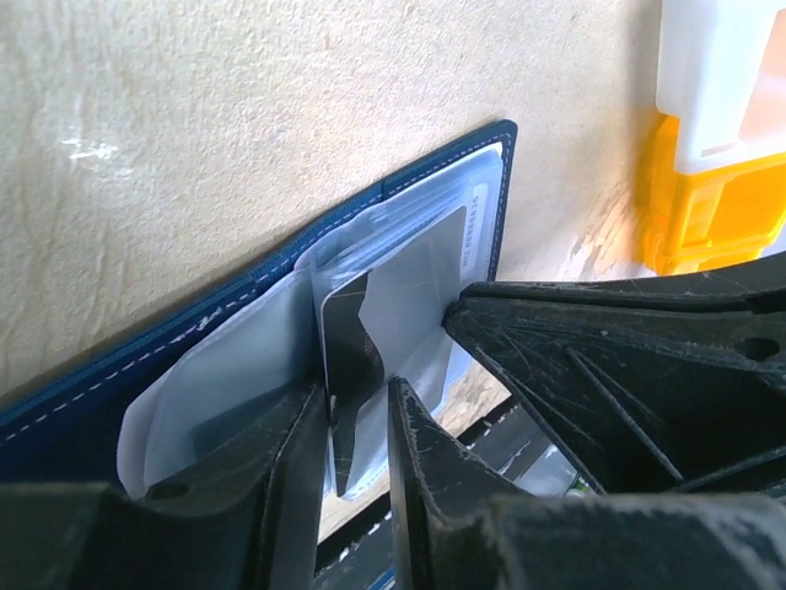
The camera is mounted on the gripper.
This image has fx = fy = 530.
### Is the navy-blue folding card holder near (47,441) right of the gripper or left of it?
Left

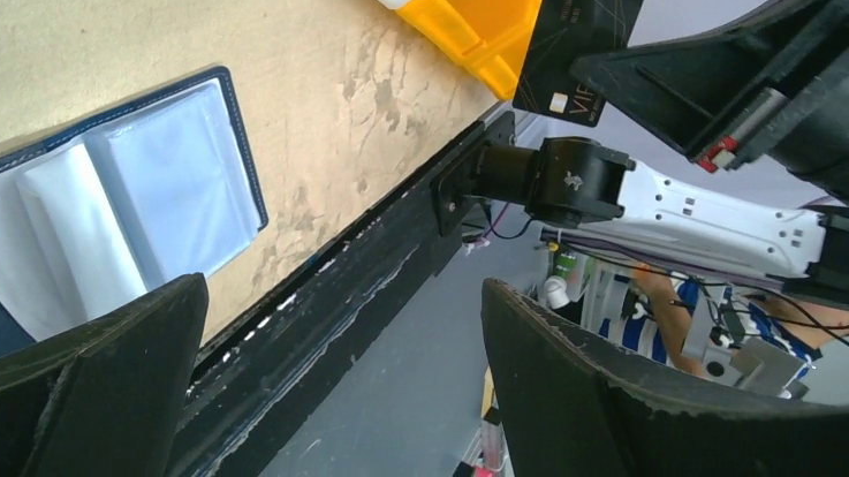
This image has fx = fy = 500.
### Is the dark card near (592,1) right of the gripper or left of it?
Right

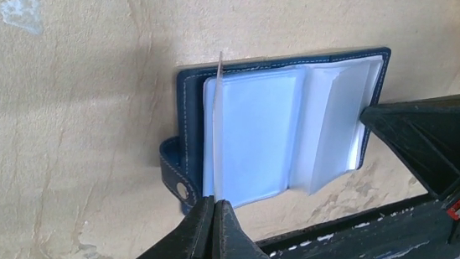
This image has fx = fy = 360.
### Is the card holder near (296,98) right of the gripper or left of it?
Right

